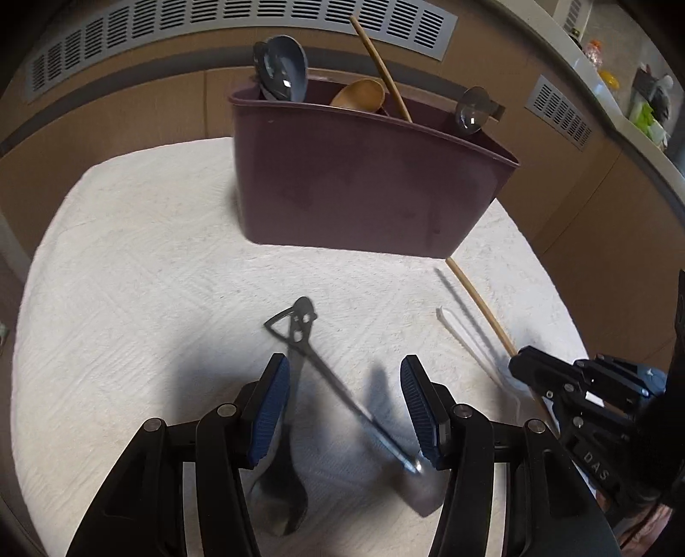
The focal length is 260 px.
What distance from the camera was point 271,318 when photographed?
0.494 feet

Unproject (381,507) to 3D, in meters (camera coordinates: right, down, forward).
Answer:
(0.019, 0.113, 0.101)

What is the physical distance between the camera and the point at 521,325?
0.622 ft

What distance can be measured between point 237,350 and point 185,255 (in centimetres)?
8.2

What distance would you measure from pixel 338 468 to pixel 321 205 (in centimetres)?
14.9

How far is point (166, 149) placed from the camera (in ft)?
0.762

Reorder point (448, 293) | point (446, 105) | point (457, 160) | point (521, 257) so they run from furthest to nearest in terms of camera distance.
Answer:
point (446, 105) → point (521, 257) → point (448, 293) → point (457, 160)

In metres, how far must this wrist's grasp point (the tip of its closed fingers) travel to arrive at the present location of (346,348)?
0.020

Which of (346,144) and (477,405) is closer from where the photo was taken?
(346,144)

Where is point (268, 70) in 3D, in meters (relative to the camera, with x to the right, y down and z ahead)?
(-0.048, -0.140, 0.120)

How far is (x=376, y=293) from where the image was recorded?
0.177m

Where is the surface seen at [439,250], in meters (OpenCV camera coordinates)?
(0.078, -0.032, 0.202)

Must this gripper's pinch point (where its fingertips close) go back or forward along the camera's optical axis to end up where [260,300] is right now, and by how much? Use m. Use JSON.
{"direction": "forward", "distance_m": 0.025}

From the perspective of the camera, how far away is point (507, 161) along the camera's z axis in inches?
5.06

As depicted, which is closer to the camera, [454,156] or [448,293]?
[454,156]

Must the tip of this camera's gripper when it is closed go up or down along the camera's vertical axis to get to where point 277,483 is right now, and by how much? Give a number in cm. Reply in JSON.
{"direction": "down", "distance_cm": 6.0}

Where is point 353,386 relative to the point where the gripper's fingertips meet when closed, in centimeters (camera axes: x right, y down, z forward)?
(0.6, 1.9, 0.8)

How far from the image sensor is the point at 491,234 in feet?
0.837

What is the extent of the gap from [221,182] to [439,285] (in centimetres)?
21.1

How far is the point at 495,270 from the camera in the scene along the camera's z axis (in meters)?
0.221

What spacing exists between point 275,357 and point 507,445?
9.6cm

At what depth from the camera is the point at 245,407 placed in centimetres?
7.7

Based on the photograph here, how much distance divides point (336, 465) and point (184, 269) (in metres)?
0.151

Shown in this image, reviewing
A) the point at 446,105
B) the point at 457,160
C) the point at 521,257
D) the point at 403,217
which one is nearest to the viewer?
the point at 457,160

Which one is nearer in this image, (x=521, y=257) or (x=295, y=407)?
(x=295, y=407)

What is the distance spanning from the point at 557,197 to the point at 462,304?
634mm

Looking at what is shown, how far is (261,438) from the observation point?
2.80 inches
